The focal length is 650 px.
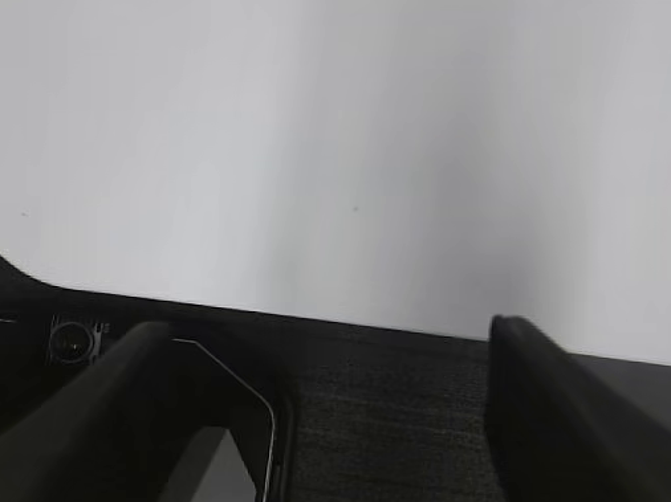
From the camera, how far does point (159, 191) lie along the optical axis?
0.264 metres

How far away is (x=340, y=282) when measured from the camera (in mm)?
266

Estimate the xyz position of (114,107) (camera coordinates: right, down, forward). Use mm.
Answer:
(-89, -58, 264)

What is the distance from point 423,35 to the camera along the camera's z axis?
266 millimetres

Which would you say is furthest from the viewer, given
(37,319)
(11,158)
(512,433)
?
(37,319)

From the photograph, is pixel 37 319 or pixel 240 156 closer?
pixel 240 156

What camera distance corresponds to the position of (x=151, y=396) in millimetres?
104

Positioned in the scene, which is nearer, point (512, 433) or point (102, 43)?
point (512, 433)

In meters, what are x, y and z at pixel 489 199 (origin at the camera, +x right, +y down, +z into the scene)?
(0.064, -0.021, 0.267)

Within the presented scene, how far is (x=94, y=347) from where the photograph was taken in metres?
0.761

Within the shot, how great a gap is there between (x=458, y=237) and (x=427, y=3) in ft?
0.319

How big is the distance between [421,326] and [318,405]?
639mm

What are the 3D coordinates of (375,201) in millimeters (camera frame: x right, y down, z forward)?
(17, -20, 266)

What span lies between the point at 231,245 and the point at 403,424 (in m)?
0.674

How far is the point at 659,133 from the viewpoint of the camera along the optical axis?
268 mm

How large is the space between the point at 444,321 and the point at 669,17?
15.6 centimetres

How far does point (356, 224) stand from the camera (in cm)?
26.6

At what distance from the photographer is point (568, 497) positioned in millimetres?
86

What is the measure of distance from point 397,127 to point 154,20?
0.108 m

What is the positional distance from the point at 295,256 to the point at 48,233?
9.9 cm

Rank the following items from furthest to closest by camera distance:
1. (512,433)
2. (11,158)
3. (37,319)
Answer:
(37,319), (11,158), (512,433)

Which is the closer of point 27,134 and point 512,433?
point 512,433

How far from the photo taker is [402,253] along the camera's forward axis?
10.49 inches
